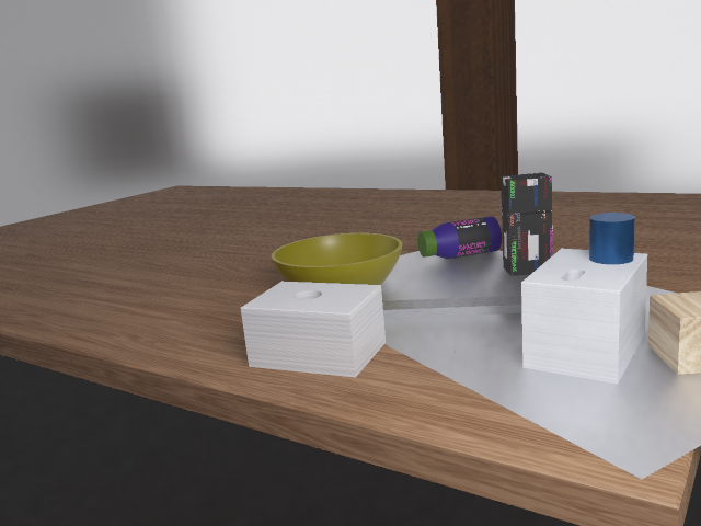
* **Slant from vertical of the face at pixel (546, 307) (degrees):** 0
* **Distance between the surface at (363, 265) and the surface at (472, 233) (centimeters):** 18.3
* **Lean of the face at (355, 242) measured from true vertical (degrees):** 23
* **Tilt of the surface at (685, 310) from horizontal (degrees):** 0
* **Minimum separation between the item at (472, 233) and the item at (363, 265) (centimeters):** 4.8
